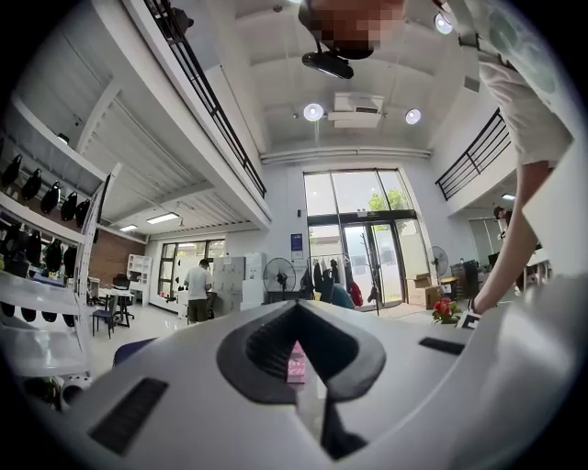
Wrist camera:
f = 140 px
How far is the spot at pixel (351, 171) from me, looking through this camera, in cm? 418.6
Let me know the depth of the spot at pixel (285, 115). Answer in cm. 343.1
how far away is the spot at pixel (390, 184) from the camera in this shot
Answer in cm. 388.4
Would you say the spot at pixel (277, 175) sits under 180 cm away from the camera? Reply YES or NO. NO
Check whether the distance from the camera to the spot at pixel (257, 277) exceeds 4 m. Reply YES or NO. NO
